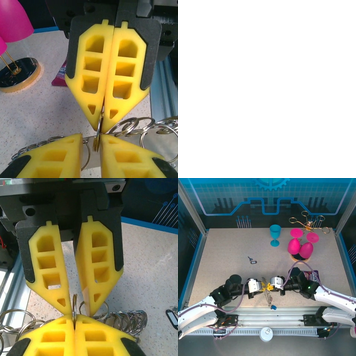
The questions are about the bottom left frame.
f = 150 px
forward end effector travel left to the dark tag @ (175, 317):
0.189 m
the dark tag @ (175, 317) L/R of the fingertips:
right
